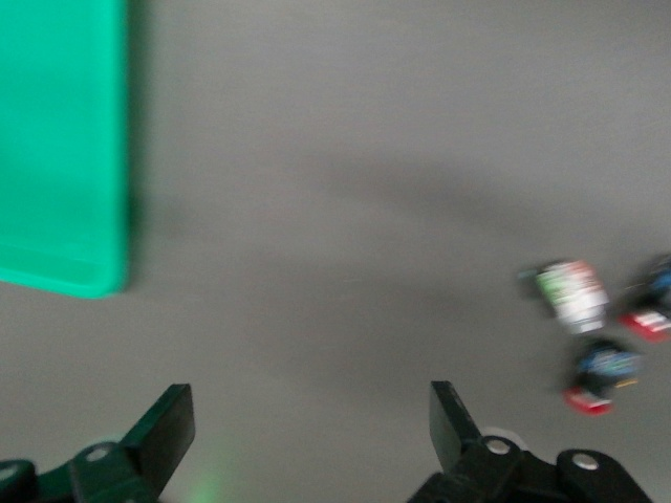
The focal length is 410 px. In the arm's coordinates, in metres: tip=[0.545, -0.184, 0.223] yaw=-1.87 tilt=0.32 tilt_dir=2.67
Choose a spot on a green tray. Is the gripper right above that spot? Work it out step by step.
Green tray: at (64, 203)
Where the gripper would land: (341, 224)
Error right in the picture ≈ -0.261 m
Error up in the picture ≈ 0.021 m
Picture right, in the arm's axes = (cos(yaw), sin(yaw)) = (cos(-1.87), sin(-1.87)) = (-0.295, -0.956)
Picture up, in the arm's axes = (-sin(yaw), cos(yaw)) = (0.956, -0.295)
Move = error right * picture right + error up * picture up = -0.261 * (-0.295, -0.956) + 0.021 * (0.956, -0.295) = (0.097, 0.243) m
New position = tip + move = (0.545, -0.184) + (0.097, 0.243) = (0.642, 0.059) m
Length of the move = sqrt(0.097^2 + 0.243^2) = 0.262 m
Lined up (within 0.02 m)? 0.262 >= 0.02, so no
